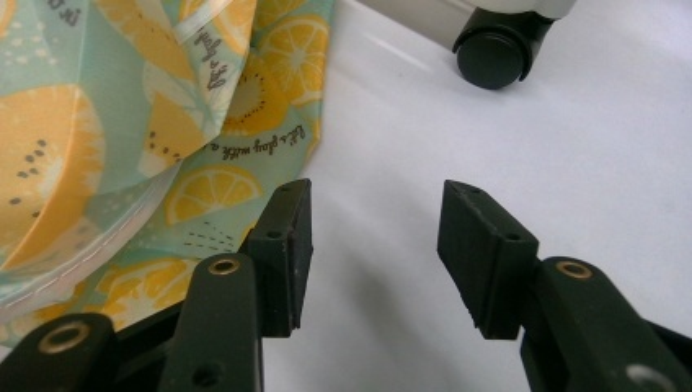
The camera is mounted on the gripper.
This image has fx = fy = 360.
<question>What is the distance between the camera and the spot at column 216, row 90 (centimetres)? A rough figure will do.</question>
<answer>10 centimetres.</answer>
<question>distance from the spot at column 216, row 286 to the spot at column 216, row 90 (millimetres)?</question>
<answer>60 millimetres.</answer>
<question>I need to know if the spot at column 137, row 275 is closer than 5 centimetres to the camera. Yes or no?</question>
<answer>No.</answer>
